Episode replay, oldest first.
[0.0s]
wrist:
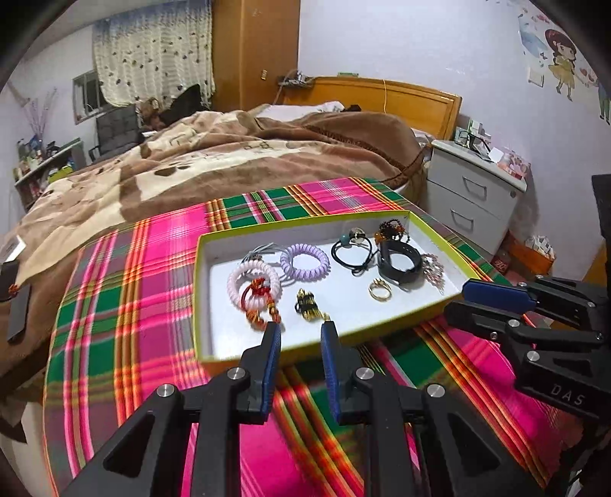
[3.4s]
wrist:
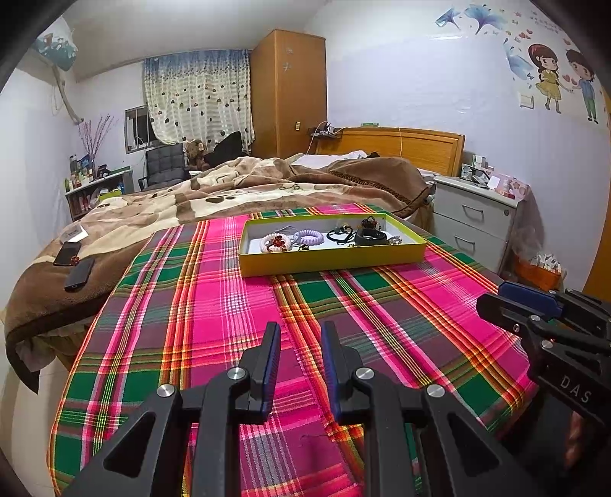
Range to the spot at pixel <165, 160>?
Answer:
205.2cm or so.
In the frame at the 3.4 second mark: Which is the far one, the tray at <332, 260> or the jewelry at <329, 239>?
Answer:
I think the jewelry.
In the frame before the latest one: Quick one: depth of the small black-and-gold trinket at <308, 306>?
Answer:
20.4cm from the camera.
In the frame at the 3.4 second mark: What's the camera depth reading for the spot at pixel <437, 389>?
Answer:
About 6.5cm from the camera.
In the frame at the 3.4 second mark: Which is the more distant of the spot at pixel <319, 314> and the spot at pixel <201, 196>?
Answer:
That would be the spot at pixel <201, 196>.
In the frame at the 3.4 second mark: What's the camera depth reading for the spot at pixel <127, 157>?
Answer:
Approximately 188.2cm.
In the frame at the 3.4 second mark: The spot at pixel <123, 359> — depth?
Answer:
17.1cm or so.
